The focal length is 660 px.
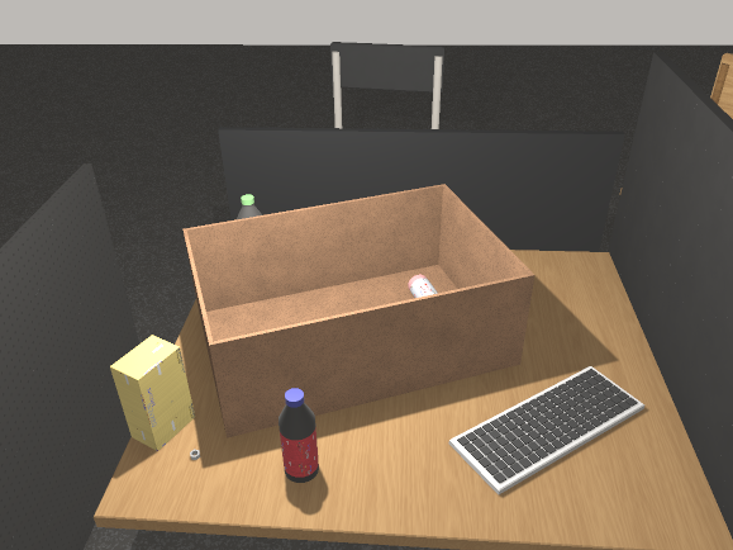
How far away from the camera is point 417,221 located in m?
1.570

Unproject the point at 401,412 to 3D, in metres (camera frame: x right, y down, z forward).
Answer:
(0.067, 0.259, 1.249)

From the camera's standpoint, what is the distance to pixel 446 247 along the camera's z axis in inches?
62.73

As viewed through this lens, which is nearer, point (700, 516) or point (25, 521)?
point (700, 516)

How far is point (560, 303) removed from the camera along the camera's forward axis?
1528 mm

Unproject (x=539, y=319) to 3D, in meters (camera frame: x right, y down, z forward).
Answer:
(0.384, 0.100, 1.478)

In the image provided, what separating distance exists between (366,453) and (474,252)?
515 mm

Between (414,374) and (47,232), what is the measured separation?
0.882 metres

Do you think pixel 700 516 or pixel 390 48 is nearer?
pixel 700 516

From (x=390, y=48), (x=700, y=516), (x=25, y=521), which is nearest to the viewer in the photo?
(x=700, y=516)

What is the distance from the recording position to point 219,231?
4.638 feet

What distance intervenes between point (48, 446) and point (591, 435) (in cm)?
117.8

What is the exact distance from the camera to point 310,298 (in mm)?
1549

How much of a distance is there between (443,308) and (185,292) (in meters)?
1.656

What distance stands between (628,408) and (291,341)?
24.99 inches

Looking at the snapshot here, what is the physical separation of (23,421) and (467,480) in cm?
94.7

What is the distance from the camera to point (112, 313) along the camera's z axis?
5.952 feet

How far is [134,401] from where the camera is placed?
1.121 metres

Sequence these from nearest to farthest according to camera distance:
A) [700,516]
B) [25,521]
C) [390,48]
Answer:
[700,516] < [25,521] < [390,48]

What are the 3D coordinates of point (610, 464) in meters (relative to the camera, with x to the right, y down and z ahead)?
(0.420, 0.325, 1.144)

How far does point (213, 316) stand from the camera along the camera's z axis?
1.497 m

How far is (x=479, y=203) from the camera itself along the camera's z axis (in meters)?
1.808

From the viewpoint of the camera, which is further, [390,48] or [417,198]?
[390,48]
